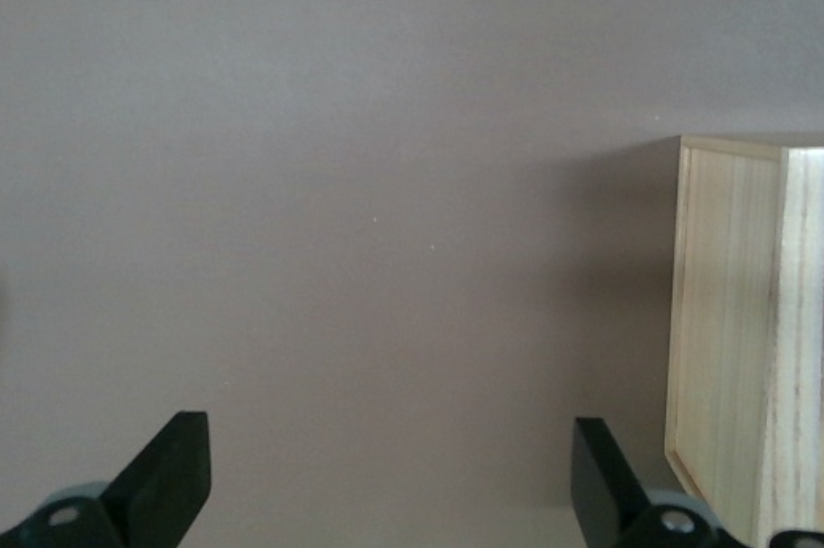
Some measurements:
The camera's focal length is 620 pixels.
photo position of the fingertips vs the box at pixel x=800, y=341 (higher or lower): lower
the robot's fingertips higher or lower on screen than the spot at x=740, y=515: higher
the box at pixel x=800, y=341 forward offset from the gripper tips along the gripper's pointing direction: 256 millimetres
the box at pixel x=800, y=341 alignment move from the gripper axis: right 265 millimetres, down 44 millimetres
